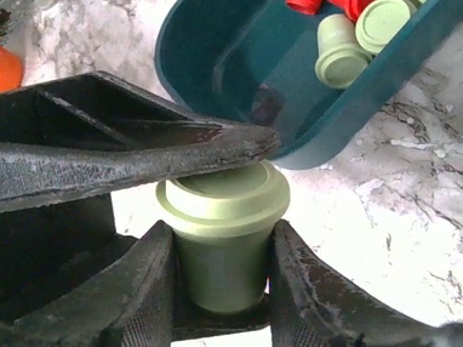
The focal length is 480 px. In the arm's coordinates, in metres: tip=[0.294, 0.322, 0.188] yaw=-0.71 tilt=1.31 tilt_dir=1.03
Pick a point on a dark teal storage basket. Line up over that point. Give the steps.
Dark teal storage basket: pixel (234, 51)
Spot straight below the gripper: (212, 232)
Gap right in the image ≈ -0.089 m (measured in the arm's xy plane; from this camera angle, the point appears right of the landing spot)
Gap up in the image ≈ 0.200 m
Image right, in the arm's axes = (cos(yaw), sin(yaw)) = (cos(-0.71), sin(-0.71)) = (0.758, -0.652)
Image up, in the arm's axes = (-sin(yaw), cos(yaw)) = (0.652, 0.758)
Move = gap right × image right + gap up × image up = -0.089 × (0.758, -0.652) + 0.200 × (0.652, 0.758) = (0.063, 0.210) m
Target = tip + move = (0.294, 0.322) + (0.063, 0.210) = (0.357, 0.532) m
Length of the move = √(0.063² + 0.210²) = 0.219 m
Already lined up (within 0.02 m)? 0.219 ≥ 0.02, so no
